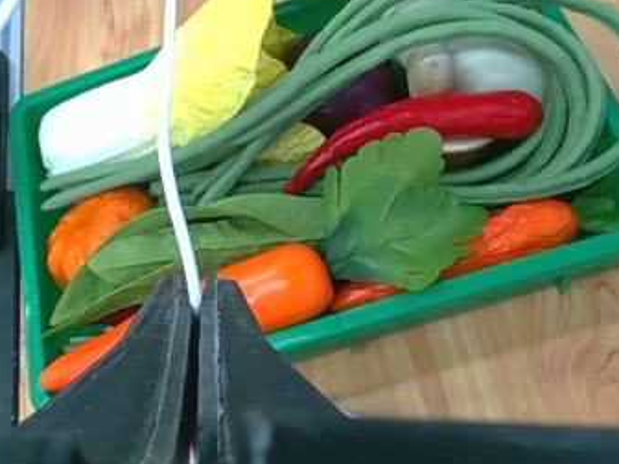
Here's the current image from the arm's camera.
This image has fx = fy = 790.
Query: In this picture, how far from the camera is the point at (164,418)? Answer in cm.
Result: 8.1 centimeters
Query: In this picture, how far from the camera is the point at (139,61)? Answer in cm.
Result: 55.3 centimeters
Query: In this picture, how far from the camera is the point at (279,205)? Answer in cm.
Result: 47.6 centimeters
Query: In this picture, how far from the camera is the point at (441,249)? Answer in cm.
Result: 45.3 centimeters
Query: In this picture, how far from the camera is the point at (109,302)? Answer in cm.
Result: 46.3 centimeters
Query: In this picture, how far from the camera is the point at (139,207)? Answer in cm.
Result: 49.5 centimeters
